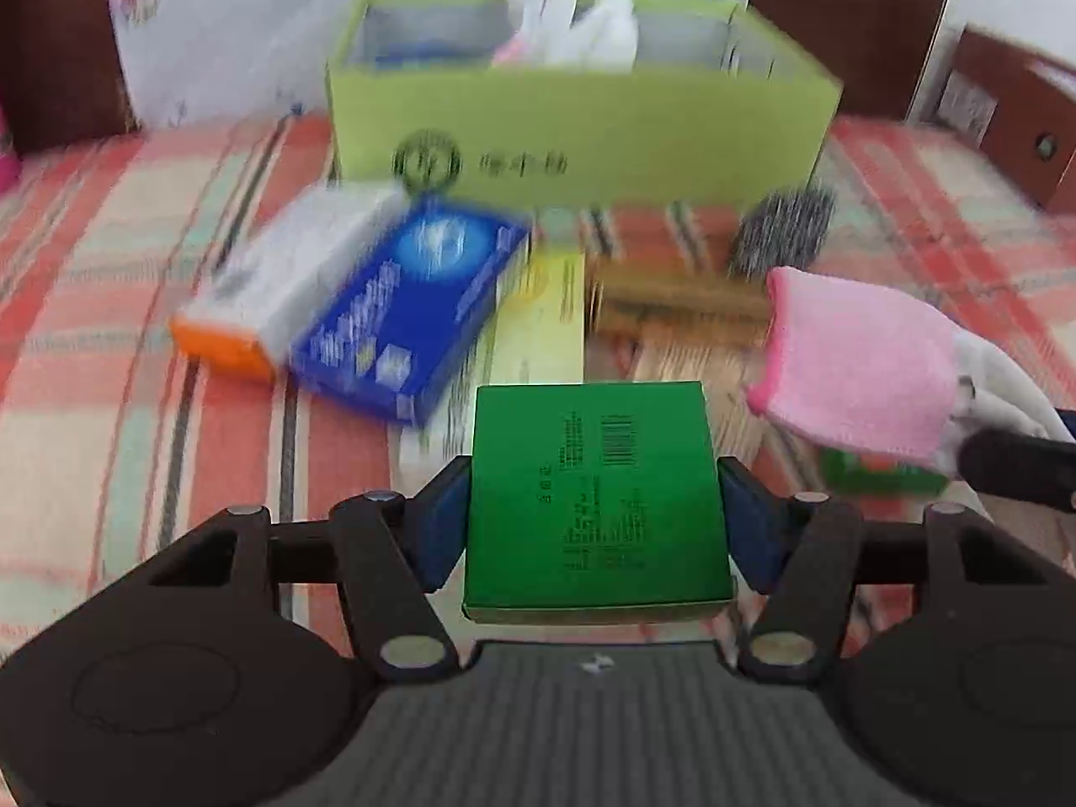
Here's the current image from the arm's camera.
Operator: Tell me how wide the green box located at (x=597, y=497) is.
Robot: 5.4 cm
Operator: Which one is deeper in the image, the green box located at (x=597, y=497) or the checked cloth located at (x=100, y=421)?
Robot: the checked cloth
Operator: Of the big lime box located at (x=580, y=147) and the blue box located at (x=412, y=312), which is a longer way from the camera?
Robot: the big lime box
